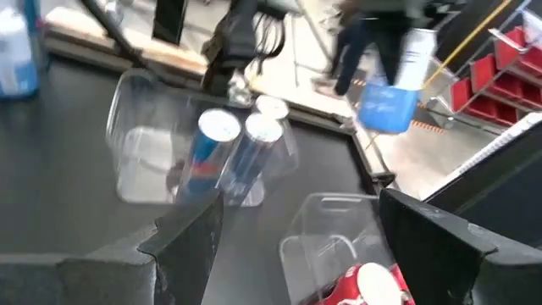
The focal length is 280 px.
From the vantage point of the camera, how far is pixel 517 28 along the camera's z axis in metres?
3.104

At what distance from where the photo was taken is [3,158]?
0.350 meters

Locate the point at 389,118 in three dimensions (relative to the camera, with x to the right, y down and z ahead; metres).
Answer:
(0.141, -0.044, 0.338)

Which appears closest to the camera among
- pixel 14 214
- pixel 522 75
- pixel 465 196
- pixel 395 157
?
pixel 14 214

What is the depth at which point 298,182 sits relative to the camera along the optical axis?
0.546m

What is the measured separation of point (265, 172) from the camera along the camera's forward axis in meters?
0.441

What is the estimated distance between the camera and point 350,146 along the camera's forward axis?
2.344ft

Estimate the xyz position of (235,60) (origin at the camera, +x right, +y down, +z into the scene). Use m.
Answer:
(-0.077, -0.181, 0.533)

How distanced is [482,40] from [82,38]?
436.6 centimetres

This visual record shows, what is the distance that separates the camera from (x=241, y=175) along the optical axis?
412mm

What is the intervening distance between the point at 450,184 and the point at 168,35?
1797 millimetres

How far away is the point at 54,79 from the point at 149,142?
7.97 inches

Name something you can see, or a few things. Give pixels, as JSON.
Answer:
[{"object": "blue cans", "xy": [233, 157]}]

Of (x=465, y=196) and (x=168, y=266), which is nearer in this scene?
(x=168, y=266)

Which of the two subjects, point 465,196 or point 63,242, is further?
point 465,196

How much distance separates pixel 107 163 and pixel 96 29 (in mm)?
353

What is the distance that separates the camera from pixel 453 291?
2.69 inches

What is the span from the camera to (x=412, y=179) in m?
2.455
